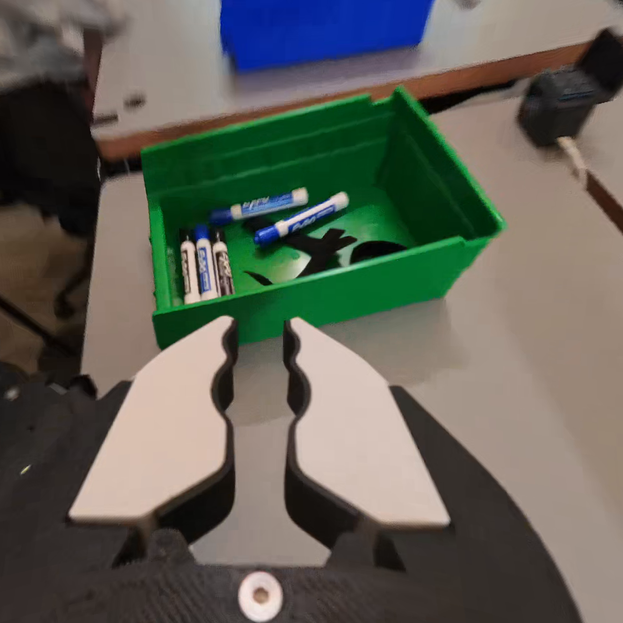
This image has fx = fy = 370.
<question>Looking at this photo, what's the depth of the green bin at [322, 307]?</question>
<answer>about 13.3 inches</answer>
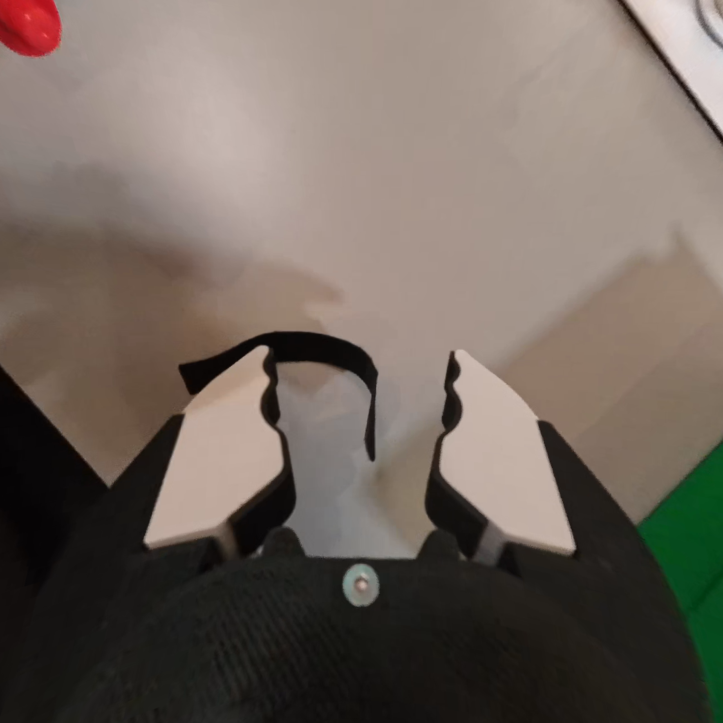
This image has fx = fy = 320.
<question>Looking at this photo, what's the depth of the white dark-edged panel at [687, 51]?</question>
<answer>about 9.4 inches</answer>
